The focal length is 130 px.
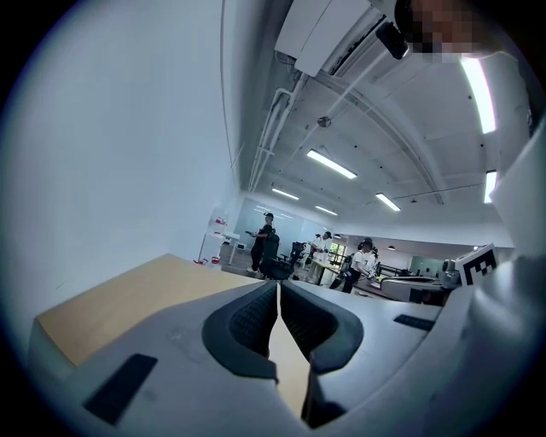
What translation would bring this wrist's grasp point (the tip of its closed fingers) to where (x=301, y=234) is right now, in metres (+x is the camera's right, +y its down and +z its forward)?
(1.066, 0.585, 4.929)

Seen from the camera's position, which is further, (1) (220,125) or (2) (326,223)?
(2) (326,223)

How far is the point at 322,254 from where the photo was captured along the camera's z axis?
11.069ft

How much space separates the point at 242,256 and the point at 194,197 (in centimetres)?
346.0

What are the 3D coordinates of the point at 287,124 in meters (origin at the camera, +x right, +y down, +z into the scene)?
(0.291, -2.069, 2.447)

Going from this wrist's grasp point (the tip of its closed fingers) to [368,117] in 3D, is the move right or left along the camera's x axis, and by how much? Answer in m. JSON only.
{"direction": "right", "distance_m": 1.443}

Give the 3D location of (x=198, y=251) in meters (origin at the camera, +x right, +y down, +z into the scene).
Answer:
(-1.175, 0.510, 1.782)

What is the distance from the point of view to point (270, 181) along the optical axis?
16.223 feet

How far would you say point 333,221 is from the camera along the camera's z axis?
16.834ft

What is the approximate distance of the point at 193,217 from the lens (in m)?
1.217

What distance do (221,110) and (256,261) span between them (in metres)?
3.154

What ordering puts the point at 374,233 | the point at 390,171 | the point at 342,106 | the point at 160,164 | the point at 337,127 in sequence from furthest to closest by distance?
the point at 374,233, the point at 390,171, the point at 337,127, the point at 342,106, the point at 160,164

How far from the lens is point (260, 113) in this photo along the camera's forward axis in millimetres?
2096

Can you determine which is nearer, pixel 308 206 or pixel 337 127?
pixel 337 127

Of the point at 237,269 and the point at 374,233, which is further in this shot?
the point at 374,233

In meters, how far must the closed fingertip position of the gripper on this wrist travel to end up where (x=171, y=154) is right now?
0.826

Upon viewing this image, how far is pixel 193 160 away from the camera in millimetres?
815

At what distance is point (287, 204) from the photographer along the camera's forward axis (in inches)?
198.86

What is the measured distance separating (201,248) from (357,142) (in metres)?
3.631

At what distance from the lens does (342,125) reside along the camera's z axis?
199.4 cm

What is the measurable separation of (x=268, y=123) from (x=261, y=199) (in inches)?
134.94

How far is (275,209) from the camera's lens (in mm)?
5018

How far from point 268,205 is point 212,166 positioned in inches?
148.36

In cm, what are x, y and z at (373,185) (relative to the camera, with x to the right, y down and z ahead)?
(310.7, -103.3, 341.4)

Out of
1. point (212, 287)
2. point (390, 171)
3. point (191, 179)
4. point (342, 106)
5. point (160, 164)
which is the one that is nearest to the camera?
point (160, 164)

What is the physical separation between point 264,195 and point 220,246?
3241mm

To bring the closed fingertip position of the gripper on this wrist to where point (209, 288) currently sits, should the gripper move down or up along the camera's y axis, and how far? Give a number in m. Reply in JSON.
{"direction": "down", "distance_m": 0.360}
